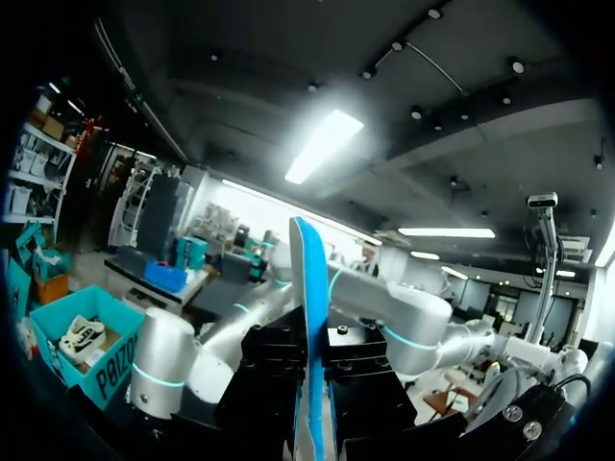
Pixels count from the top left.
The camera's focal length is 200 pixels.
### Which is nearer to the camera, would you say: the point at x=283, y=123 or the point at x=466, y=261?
Between the point at x=283, y=123 and the point at x=466, y=261, the lens is nearest to the point at x=283, y=123.

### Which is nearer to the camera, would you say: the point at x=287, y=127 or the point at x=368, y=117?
Between the point at x=287, y=127 and the point at x=368, y=117, the lens is nearest to the point at x=368, y=117.

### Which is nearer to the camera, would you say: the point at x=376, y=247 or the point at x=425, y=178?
Between the point at x=376, y=247 and the point at x=425, y=178, the lens is nearest to the point at x=425, y=178.

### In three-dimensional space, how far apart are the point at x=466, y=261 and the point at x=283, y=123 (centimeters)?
The distance separating the point at x=466, y=261 and the point at x=283, y=123 is roughly 649 cm.

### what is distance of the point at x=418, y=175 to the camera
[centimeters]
The image puts the point at x=418, y=175 at a depth of 288 cm.

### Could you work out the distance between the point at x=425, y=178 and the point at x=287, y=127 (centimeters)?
A string stretched from the point at x=425, y=178 to the point at x=287, y=127 would measure 234 cm.

